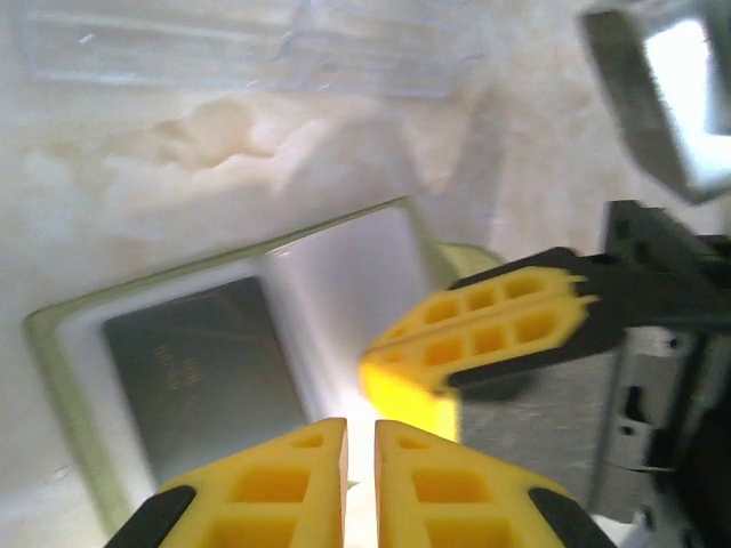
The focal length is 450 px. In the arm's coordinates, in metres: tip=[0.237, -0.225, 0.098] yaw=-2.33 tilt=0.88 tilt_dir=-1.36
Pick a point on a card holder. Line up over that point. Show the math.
Card holder: pixel (343, 268)
Spot straight below the gripper: (228, 416)
Offset right in the picture ≈ 0.045 m
Offset up in the picture ≈ 0.061 m
Picture right, in the arm's axes = (cos(yaw), sin(yaw)) = (cos(-2.33), sin(-2.33)) = (-0.688, -0.725)
Picture up, in the arm's axes = (-sin(yaw), cos(yaw)) = (0.725, -0.688)
Move = offset right × picture right + offset up × picture up = 0.045 × (-0.688, -0.725) + 0.061 × (0.725, -0.688) = (0.013, -0.075) m
New position = tip + move = (0.237, -0.225) + (0.013, -0.075) = (0.250, -0.300) m
Distance to move = √(0.013² + (-0.075)²) = 0.076 m
Lined up to begin with (within 0.02 m)? 0.076 ≥ 0.02, so no
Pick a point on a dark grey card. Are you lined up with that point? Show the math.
Dark grey card: pixel (195, 372)
Spot straight below the gripper: (228, 416)
Offset right in the picture ≈ -0.012 m
Offset up in the picture ≈ 0.014 m
Picture right, in the arm's axes = (cos(yaw), sin(yaw)) = (cos(-2.33), sin(-2.33)) = (-0.688, -0.725)
Picture up, in the arm's axes = (-sin(yaw), cos(yaw)) = (0.725, -0.688)
Move = offset right × picture right + offset up × picture up = -0.012 × (-0.688, -0.725) + 0.014 × (0.725, -0.688) = (0.018, -0.001) m
New position = tip + move = (0.237, -0.225) + (0.018, -0.001) = (0.255, -0.226) m
Distance to move = √(0.018² + (-0.001)²) = 0.018 m
Lined up (within 0.02 m)? 0.018 < 0.02, so yes
